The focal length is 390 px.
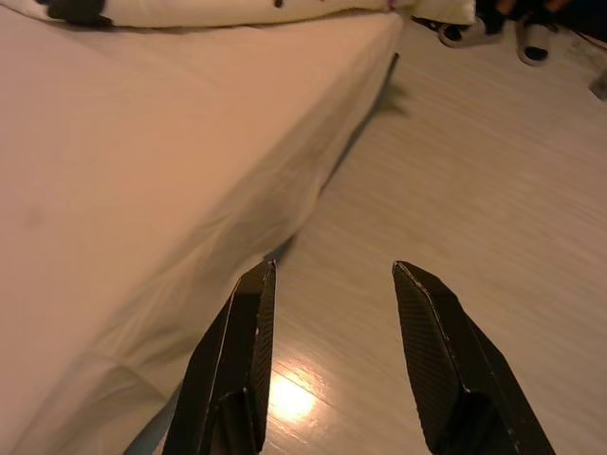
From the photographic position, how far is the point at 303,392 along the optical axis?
0.785m

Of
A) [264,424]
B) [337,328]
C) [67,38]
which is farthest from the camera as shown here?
[337,328]

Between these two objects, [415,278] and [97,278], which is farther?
[97,278]

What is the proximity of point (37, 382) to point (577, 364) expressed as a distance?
1.035m

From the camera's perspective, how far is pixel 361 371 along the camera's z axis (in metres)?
0.823

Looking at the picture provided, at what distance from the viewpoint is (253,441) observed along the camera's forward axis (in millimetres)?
73

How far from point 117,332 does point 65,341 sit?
0.141 ft

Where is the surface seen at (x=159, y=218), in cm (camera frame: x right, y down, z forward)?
(-16.6, -0.4, 43.7)

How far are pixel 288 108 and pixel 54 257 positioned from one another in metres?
0.375

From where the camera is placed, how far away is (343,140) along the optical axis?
0.805 m

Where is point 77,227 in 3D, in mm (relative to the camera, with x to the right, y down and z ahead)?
(-246, 6, 411)

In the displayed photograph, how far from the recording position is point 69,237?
40.4 cm

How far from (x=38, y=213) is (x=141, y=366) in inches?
7.87

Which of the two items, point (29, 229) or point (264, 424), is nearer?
point (264, 424)

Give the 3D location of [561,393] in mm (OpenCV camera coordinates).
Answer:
(565, 380, 847)

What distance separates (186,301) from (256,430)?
40.5cm

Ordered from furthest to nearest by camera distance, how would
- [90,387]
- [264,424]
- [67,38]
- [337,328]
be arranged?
[337,328] → [67,38] → [90,387] → [264,424]

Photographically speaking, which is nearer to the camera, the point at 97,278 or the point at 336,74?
the point at 97,278

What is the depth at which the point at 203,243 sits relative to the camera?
0.451m

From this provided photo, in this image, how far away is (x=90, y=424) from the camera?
1.239 feet

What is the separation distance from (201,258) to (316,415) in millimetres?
489

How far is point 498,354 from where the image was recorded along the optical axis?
7.6 cm

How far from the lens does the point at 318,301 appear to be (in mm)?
878
